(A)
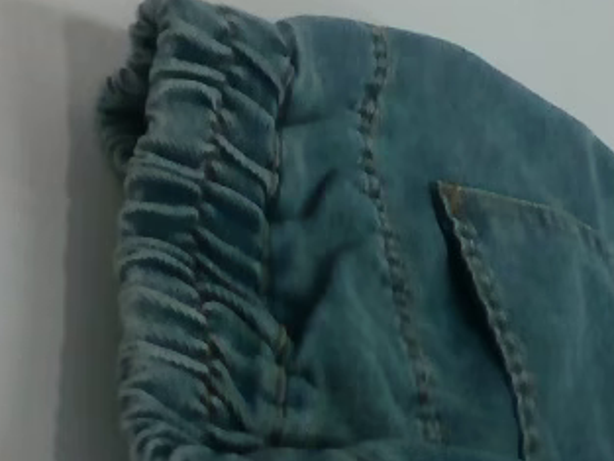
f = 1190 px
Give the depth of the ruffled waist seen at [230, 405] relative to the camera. Around 217mm.
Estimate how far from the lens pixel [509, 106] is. Somewhere near 379mm.
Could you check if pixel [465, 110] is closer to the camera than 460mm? Yes.
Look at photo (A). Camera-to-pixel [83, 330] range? Roughly 226mm from the viewpoint.
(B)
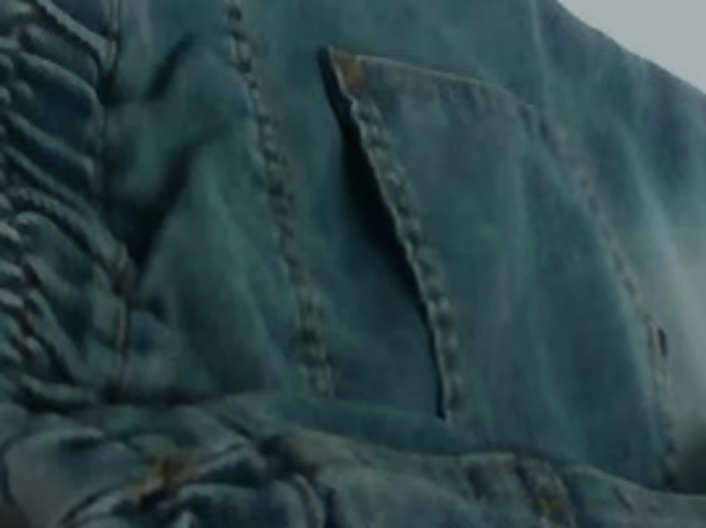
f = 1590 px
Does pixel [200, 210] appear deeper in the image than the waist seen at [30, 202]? Yes.
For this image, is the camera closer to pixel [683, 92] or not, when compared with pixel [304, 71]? No.
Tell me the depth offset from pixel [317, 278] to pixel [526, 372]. Pixel [526, 372] is farther by 56mm.
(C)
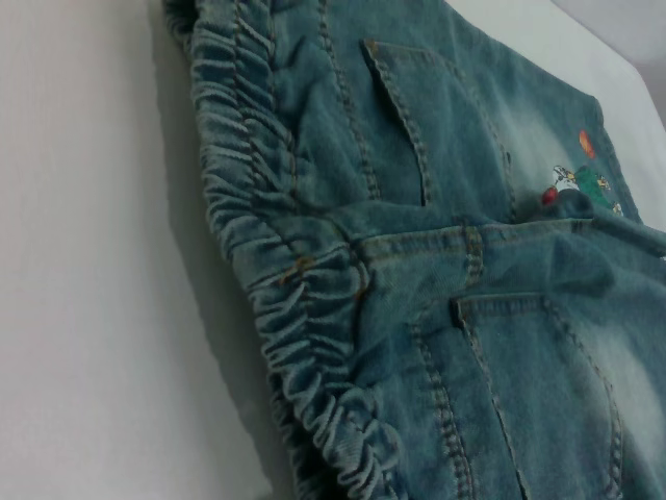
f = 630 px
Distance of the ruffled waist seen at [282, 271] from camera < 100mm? No.
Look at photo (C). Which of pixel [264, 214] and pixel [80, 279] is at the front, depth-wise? Pixel [80, 279], it seems.
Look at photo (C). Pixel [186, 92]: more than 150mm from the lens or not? Yes.
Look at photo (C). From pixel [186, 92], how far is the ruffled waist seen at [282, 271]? Best guess: 80mm.
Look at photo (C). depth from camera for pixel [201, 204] That's 209mm.
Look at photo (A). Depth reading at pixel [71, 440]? Its depth is about 212mm.
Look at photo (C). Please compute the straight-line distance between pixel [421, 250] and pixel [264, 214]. My estimate is 59mm.
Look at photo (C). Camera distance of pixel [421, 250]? The camera is 224mm from pixel [421, 250].
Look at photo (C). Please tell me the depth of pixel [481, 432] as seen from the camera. The depth is 250mm.
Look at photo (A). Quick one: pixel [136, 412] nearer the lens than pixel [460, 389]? Yes.
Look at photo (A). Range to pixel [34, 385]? Around 211mm.
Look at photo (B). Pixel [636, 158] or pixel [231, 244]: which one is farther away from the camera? It would be pixel [636, 158].
